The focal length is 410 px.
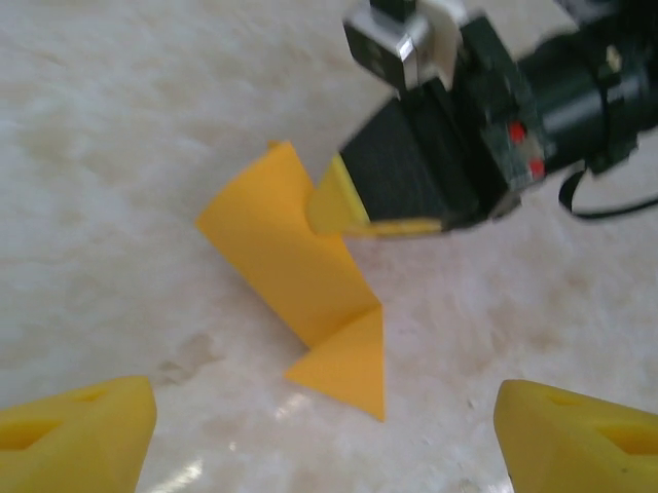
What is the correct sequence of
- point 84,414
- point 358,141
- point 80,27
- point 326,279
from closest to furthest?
point 84,414, point 358,141, point 326,279, point 80,27

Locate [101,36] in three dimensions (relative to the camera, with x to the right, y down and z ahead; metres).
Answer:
(-0.213, -0.206, 0.386)

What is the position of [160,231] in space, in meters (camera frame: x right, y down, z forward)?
(-0.127, -0.015, 0.318)

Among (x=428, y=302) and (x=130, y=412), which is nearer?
(x=130, y=412)

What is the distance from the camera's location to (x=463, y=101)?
162 mm

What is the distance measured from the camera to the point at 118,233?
1.024ft

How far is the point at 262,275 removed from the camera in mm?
222

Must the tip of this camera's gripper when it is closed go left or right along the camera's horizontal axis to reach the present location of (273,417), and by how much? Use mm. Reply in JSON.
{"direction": "left", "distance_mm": 34}

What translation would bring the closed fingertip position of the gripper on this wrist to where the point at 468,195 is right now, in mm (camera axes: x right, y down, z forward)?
(59, -57, 73)

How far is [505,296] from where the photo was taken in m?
0.34

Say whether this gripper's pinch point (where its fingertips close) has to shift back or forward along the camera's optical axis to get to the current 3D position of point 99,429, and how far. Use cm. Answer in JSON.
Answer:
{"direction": "back", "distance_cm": 2.2}

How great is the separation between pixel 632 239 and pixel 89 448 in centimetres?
47.0

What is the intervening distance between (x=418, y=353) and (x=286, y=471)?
0.418 feet

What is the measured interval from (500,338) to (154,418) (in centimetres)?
29.8

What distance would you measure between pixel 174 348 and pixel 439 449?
20.2 cm

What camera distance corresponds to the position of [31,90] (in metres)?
0.35

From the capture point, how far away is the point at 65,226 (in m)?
0.31

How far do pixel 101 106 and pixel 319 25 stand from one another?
241mm

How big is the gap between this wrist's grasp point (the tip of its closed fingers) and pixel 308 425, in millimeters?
206

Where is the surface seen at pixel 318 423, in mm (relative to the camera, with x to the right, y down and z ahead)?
(-3, 121, 281)

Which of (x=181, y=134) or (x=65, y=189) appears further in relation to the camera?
(x=181, y=134)

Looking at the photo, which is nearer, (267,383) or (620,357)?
(267,383)

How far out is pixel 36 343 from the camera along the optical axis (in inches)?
10.75

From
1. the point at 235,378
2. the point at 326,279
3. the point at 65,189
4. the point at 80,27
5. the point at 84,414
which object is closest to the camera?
the point at 84,414

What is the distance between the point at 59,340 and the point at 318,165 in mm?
243

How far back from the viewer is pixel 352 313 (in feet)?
0.72

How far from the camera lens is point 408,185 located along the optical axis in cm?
16.8
